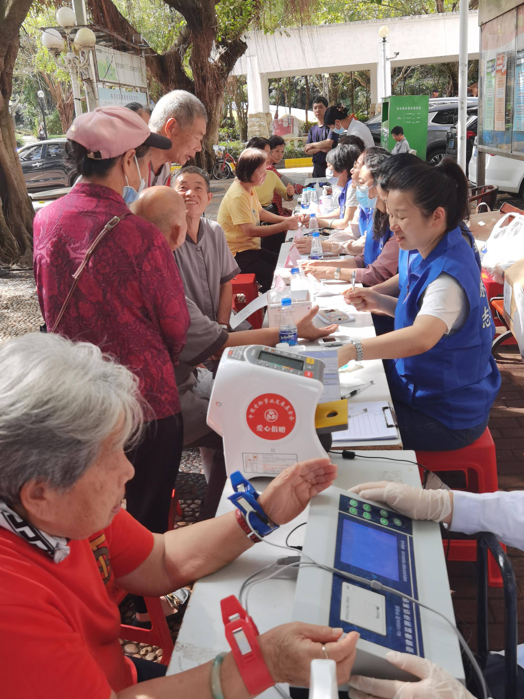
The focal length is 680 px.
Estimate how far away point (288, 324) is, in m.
2.627
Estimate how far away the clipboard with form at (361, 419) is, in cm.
216.0
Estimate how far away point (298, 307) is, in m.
3.029
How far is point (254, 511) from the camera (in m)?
1.560
